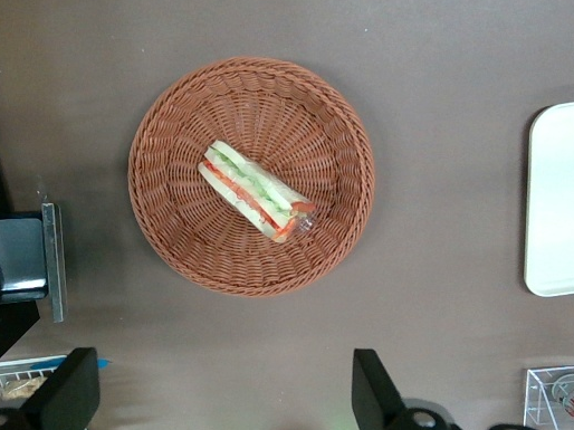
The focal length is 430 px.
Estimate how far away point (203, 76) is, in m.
0.47
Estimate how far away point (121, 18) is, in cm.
51.0
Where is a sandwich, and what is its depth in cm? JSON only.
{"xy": [256, 192], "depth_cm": 48.3}
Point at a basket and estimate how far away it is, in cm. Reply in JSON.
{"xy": [292, 111], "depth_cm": 52.5}
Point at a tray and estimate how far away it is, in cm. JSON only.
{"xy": [571, 200], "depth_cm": 56.0}
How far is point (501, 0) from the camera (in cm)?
49.1
